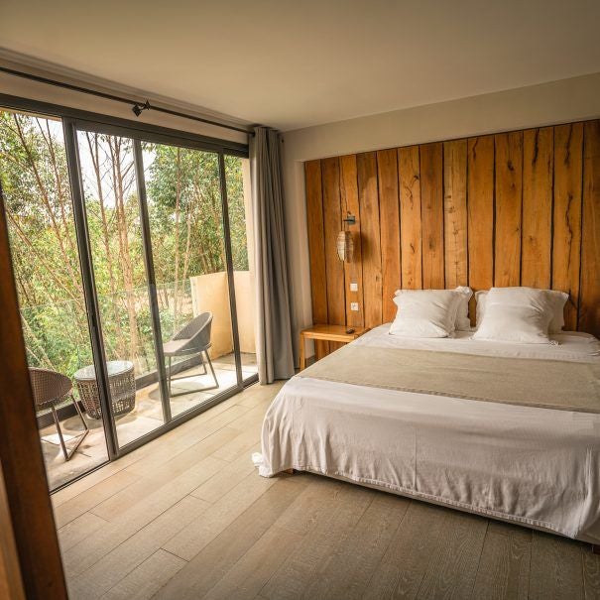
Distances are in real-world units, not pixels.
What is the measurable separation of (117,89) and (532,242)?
10.4 feet

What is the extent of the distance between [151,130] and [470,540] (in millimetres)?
3121

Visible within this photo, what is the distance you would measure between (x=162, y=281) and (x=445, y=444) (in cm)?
223

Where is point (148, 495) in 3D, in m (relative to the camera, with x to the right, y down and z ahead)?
(-0.87, 1.12, 2.59)

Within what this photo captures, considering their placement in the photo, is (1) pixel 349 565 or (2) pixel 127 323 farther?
(2) pixel 127 323

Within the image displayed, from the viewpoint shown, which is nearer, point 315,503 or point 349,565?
point 349,565

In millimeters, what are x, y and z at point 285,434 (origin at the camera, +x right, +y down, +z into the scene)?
(-87, 792, 2668)

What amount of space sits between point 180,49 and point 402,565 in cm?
268

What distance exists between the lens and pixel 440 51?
256 centimetres

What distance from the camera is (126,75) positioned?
2.69 metres

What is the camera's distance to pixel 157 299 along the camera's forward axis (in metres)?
3.30

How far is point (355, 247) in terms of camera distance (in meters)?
4.29

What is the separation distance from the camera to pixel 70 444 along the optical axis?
3.36 metres

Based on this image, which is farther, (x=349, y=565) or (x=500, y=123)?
(x=500, y=123)

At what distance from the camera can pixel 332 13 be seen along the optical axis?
2.04m

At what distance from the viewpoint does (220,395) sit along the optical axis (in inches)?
156

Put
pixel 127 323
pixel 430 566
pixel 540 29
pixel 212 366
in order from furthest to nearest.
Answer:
1. pixel 212 366
2. pixel 127 323
3. pixel 540 29
4. pixel 430 566

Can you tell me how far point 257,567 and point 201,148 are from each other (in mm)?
2967

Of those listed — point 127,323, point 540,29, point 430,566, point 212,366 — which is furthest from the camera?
point 212,366

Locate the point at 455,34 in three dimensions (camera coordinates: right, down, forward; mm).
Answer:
(802, -1368, 2338)

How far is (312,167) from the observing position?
14.5ft

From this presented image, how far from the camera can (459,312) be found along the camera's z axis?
3682 mm

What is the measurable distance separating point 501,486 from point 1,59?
3.21 meters
